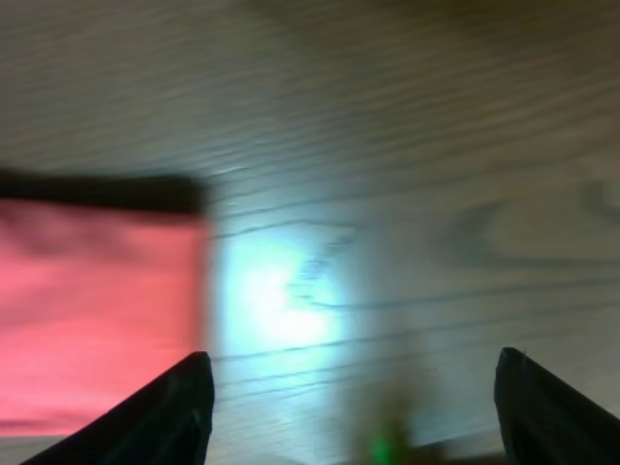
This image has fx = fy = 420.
Query: How much further along its pointing direction must the tool tip go to reach the level of the red cloth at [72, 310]? Roughly is fine. Spell it out.
Result: four inches
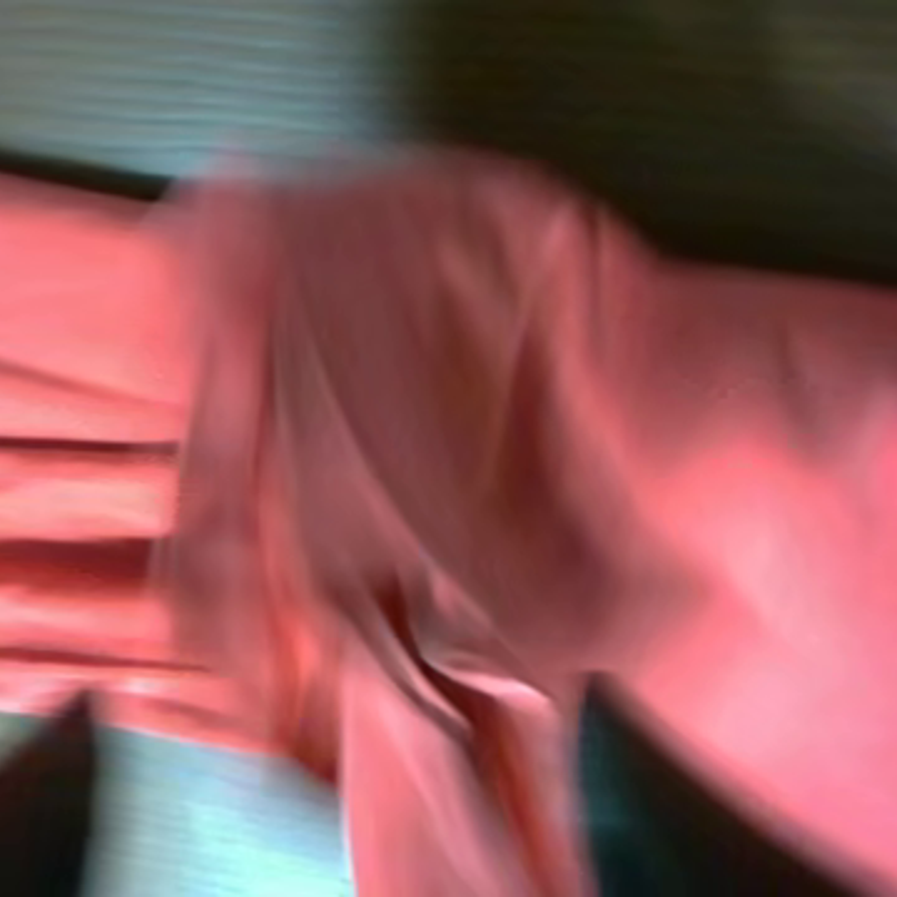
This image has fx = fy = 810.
Query: How much further along its pointing direction must the tool tip go to reach the level of the red cloth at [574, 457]? Roughly is fine. Spell it out.
Result: three inches
